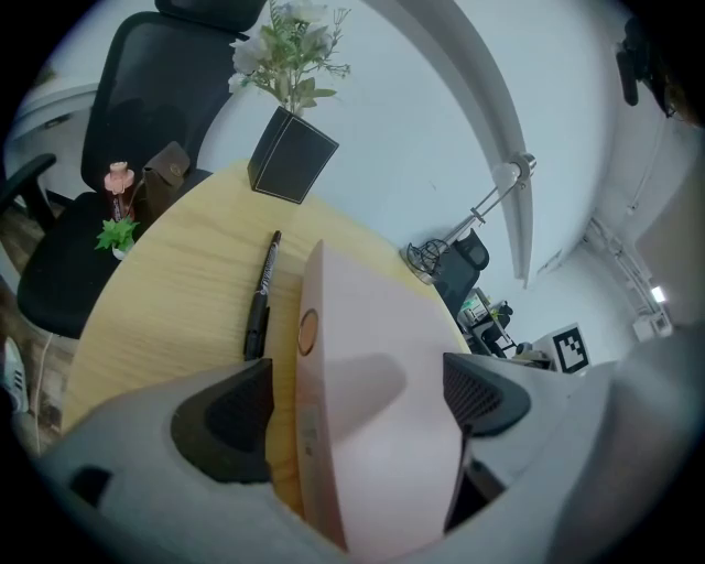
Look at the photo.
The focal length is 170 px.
I need to know which of the point at 414,349 and the point at 403,139 is farther from the camera.
The point at 403,139

Compare the point at 422,240 with the point at 315,316: which one is closer to the camera?
The point at 315,316

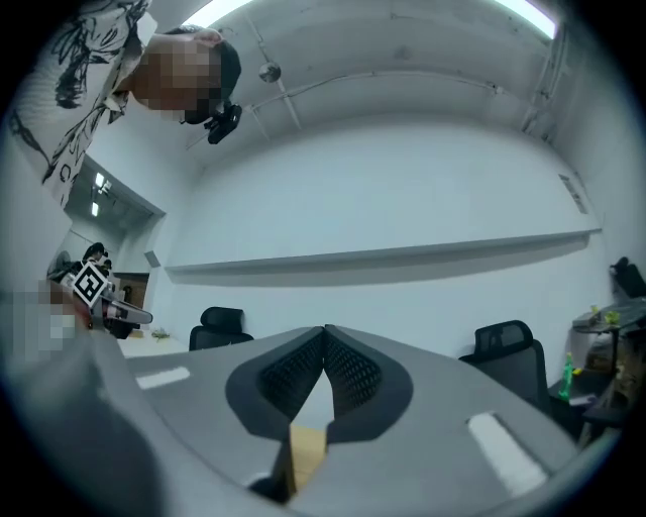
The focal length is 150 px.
I need to know which of the point at 438,197 and the point at 224,291 is farther from the camera.
The point at 224,291

Compare the point at 433,169 with the point at 216,263: which one is closer to the camera?
The point at 433,169

